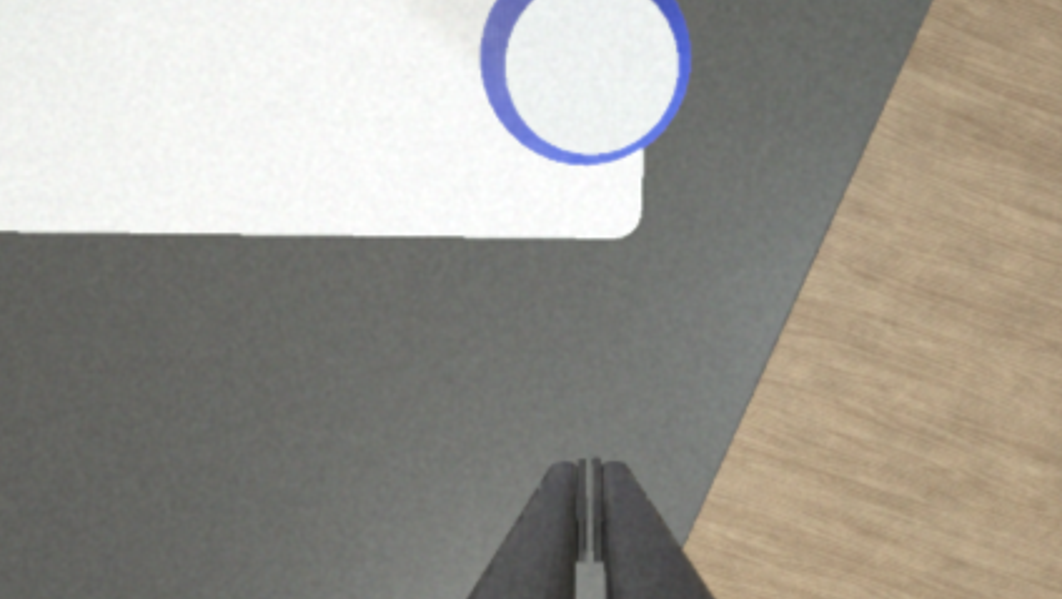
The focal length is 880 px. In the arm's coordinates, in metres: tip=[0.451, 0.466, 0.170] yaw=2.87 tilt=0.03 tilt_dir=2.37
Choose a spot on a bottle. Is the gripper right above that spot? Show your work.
Bottle: at (584, 56)
Going straight down, the gripper lands at: (570, 194)
Gap right in the picture ~ 0.002 m
Gap up in the picture ~ 0.049 m
Picture right, in the arm's axes = (cos(yaw), sin(yaw)) = (cos(2.87), sin(2.87)) = (-0.963, 0.268)
Picture up, in the arm's axes = (-sin(yaw), cos(yaw)) = (-0.268, -0.963)
Move = gap right * picture right + gap up * picture up = 0.002 * (-0.963, 0.268) + 0.049 * (-0.268, -0.963) = (-0.015, -0.047) m
Target = tip + move = (0.451, 0.466) + (-0.015, -0.047) = (0.436, 0.419) m
Length of the move = sqrt((-0.015)**2 + (-0.047)**2) = 0.049 m
Lined up (within 0.02 m)? 0.049 >= 0.02, so no
